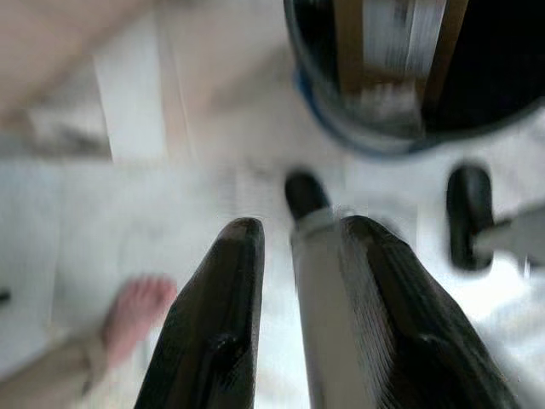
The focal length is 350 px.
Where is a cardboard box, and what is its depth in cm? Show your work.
Pixel: (394, 43)
Edge pixels: (337, 53), (452, 53)
Size in pixels = 452 - 337 = 115 px
Actual size ≈ 15.1 cm
Distance from the camera = focal length × actual size / size in pixels = 350 × 15.1 / 115 = 46.0 cm
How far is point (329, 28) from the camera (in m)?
0.48
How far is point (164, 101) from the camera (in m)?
0.64
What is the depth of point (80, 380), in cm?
51.3
